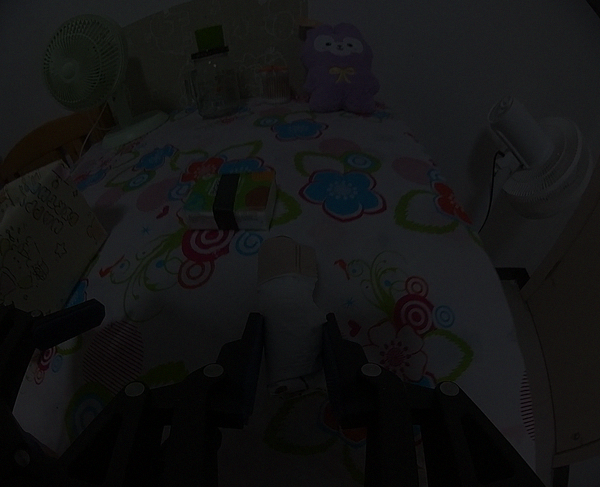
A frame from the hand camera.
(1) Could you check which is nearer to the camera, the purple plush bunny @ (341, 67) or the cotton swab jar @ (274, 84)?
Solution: That's the purple plush bunny.
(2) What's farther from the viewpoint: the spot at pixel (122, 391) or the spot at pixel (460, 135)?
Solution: The more distant is the spot at pixel (460, 135).
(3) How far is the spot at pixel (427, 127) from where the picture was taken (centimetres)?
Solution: About 55.3 centimeters.
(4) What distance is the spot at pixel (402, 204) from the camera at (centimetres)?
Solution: Somewhere near 22.6 centimeters.
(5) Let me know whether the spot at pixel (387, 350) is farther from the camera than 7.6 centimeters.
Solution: yes
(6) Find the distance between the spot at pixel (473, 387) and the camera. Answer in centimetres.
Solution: That's 11.0 centimeters.
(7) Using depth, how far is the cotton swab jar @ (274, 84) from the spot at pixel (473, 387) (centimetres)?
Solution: That's roughly 54.3 centimeters.
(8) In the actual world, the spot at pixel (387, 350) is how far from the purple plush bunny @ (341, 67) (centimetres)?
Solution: ~44.1 centimeters
